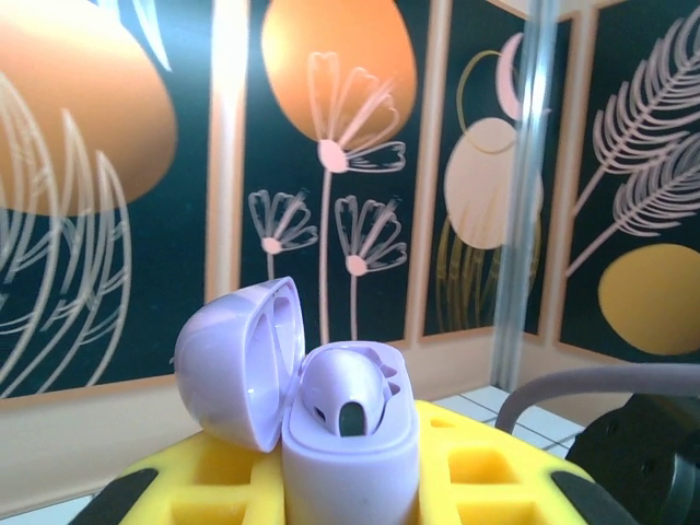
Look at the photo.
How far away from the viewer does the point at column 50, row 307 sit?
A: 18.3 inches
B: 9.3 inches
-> A: 18.3 inches
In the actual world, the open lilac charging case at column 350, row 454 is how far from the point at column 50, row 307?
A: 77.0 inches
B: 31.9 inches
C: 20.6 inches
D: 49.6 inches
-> C: 20.6 inches
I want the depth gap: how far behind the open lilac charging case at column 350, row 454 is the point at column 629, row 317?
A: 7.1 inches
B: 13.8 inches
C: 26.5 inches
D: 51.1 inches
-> C: 26.5 inches
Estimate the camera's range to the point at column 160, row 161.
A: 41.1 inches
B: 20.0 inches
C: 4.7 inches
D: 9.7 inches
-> B: 20.0 inches
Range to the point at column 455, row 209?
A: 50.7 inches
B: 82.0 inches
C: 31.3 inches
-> C: 31.3 inches
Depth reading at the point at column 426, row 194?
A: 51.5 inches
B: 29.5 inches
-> B: 29.5 inches
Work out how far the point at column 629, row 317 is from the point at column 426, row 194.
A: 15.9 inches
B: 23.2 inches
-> A: 15.9 inches
